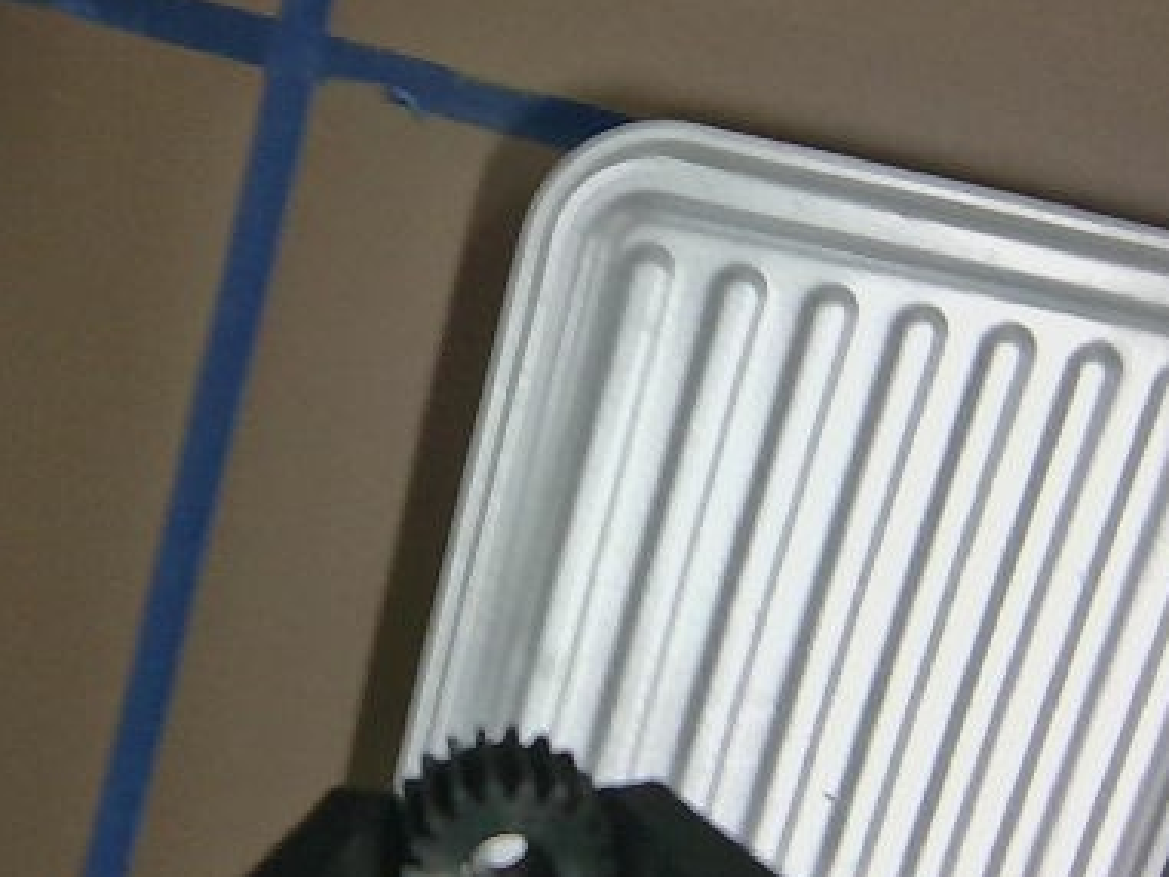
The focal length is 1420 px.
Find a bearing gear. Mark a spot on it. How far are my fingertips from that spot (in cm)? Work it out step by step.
Where the fingertips would meet: pixel (494, 854), depth ≈ 16.0 cm
Bearing gear: pixel (507, 875), depth ≈ 14.0 cm
Ahead = object depth − fingertip depth = 14.0 − 16.0 = -2.0 cm
Right of the fingertips ≈ 0.0 cm
Down from the fingertips ≈ -0.5 cm
Distance = √(ahead² + right² + down²) = √((-2.0)² + 0.0² + (-0.5)²) = 2.1 cm
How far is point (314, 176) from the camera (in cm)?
28.4
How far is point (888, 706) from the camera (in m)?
0.32
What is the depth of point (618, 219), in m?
0.29
